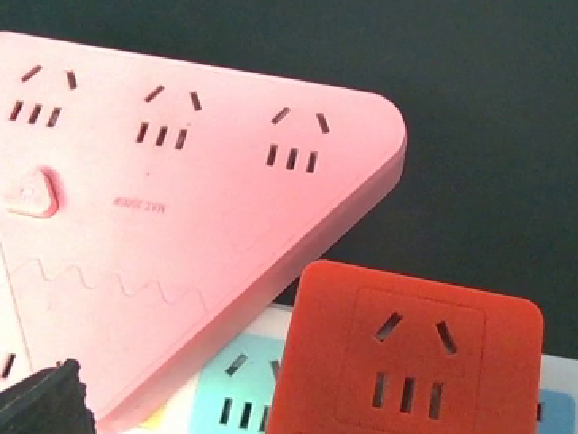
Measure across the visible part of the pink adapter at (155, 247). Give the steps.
True size ≈ 11.0 cm
Endpoints: (125, 429), (187, 63)
Apparent size = √((187 − 125)² + (429 − 63)²) = 371 px
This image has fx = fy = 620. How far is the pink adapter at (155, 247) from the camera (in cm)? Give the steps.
Distance = focal length × true size / apparent size = 620 × 11.0 / 371 = 18.4 cm
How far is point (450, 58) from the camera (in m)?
0.28
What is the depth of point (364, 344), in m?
0.14
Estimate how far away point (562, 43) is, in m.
0.28
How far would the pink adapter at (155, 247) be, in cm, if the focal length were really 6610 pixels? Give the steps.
Distance = focal length × true size / apparent size = 6610 × 11.0 / 371 = 196.0 cm
